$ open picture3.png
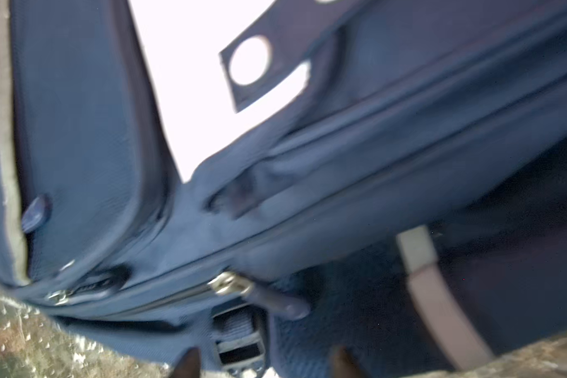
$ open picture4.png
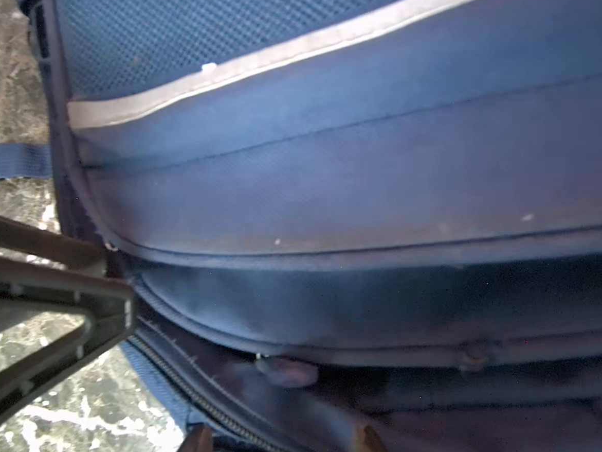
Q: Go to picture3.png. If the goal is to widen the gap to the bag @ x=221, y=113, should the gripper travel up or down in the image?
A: down
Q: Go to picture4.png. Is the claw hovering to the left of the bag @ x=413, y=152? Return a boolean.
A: true
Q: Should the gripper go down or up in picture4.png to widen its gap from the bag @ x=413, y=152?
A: down
